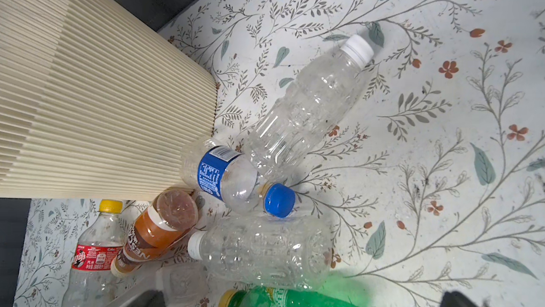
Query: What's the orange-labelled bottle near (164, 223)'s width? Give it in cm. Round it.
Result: Around 5cm across.
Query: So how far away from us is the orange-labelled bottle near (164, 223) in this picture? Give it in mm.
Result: Close to 333mm.
